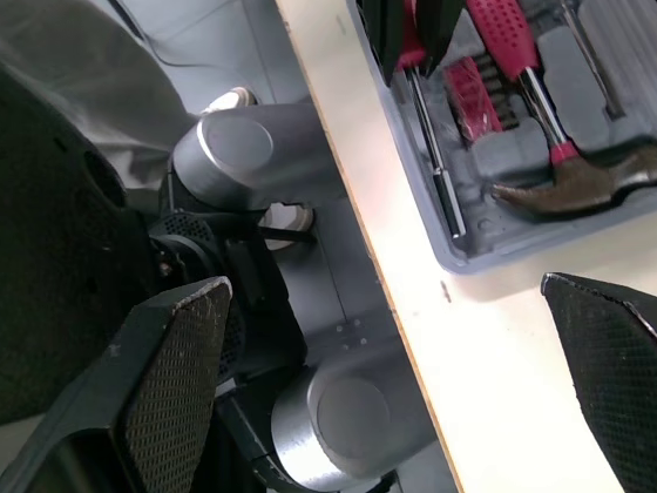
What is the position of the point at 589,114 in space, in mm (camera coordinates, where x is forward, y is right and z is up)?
(207, 122, 62)

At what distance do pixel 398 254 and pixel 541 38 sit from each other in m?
0.131

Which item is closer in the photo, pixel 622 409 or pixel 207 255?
pixel 622 409

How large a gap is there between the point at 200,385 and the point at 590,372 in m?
0.073

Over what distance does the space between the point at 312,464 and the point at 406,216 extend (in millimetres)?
174

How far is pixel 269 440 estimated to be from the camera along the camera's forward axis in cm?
31.4

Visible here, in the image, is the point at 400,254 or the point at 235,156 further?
the point at 235,156

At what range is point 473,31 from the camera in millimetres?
240

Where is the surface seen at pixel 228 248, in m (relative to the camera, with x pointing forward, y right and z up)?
(0.326, -0.070, -0.001)

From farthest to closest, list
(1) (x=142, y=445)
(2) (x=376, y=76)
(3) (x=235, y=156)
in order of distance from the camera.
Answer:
(3) (x=235, y=156) → (2) (x=376, y=76) → (1) (x=142, y=445)

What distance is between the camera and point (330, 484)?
300mm

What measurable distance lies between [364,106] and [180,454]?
233 mm

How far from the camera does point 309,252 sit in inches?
39.78

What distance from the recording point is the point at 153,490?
0.065m

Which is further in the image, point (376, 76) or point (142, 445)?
point (376, 76)

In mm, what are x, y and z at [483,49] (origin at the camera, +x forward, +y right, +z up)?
(238, 82, 103)

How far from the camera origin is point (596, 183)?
198mm

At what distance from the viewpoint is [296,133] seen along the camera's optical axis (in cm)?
41.0

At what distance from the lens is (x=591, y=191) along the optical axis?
7.82 inches

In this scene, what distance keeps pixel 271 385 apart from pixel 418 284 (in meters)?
0.149

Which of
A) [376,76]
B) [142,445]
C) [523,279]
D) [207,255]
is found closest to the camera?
[142,445]

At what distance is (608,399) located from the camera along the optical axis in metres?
0.077

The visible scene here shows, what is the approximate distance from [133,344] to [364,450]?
26.7 centimetres
